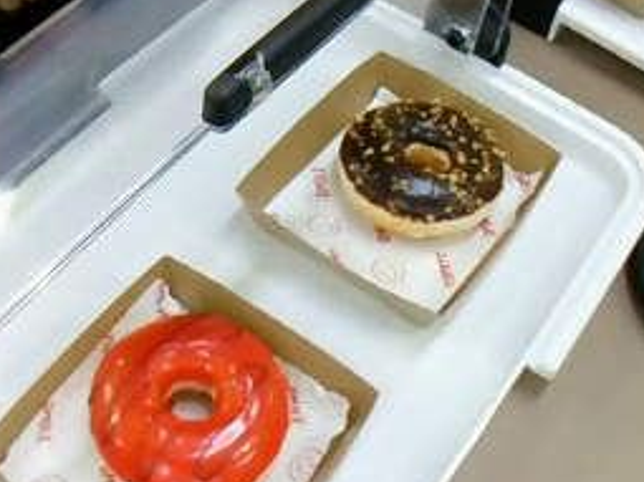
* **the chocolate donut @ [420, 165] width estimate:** 9.5 cm.
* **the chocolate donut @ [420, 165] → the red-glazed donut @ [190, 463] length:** 21.7 cm.
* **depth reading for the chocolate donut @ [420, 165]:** 50.6 cm.
